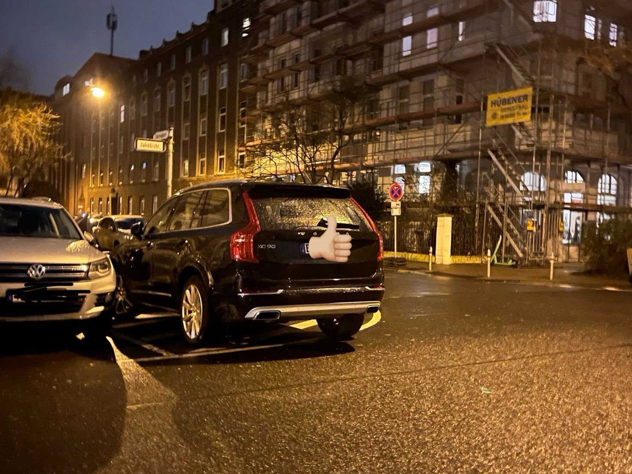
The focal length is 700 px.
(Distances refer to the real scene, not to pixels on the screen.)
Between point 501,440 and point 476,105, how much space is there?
26475mm

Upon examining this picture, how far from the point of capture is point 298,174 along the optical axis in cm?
3861

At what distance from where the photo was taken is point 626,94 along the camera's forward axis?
31.4m

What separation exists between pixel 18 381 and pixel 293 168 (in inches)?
1410

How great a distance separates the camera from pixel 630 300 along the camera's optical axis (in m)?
13.6

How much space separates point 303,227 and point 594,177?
2656cm

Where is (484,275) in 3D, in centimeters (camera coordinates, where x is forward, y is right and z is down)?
(2079, 501, 115)

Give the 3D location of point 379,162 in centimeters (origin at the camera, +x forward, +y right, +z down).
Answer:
(3567, 322, -377)

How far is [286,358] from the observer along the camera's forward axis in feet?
23.3

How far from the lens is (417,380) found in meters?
6.15

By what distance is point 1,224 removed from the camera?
840 centimetres

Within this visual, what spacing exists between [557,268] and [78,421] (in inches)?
874

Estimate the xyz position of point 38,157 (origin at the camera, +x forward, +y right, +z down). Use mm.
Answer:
(35663, -14270, -4082)

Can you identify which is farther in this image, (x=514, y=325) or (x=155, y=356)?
(x=514, y=325)

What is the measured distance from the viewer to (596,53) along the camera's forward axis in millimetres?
25703

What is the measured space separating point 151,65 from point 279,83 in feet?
64.5

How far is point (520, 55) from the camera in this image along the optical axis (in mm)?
28647

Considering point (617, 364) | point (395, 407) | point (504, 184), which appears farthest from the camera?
point (504, 184)

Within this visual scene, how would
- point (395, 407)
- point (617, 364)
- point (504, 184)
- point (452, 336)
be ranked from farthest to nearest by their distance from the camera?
1. point (504, 184)
2. point (452, 336)
3. point (617, 364)
4. point (395, 407)

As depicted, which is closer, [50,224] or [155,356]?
[155,356]

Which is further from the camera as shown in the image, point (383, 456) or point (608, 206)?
point (608, 206)

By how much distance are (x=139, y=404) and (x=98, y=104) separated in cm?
6881

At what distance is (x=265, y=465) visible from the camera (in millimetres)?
4001
